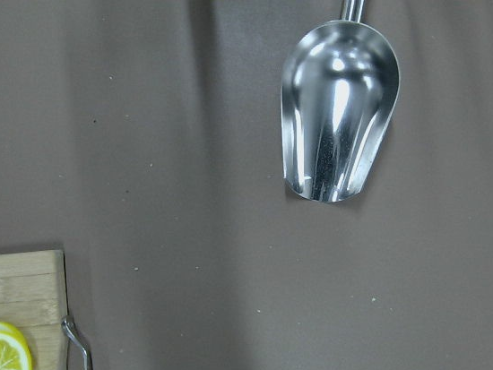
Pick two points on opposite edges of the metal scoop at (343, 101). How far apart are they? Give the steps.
True size ≈ 9.6 cm
Opposite edges: (281, 101), (396, 101)
Size in the image = 396 - 281 = 115 px
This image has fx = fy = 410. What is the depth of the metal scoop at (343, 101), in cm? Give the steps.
Distance = focal length × true size / size in the image = 410 × 9.6 / 115 = 34.2 cm
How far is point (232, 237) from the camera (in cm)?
37.9
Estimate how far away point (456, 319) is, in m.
0.368
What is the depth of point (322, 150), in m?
0.357
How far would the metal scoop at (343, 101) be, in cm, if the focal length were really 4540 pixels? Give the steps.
Distance = focal length × true size / size in the image = 4540 × 9.6 / 115 = 379.0 cm
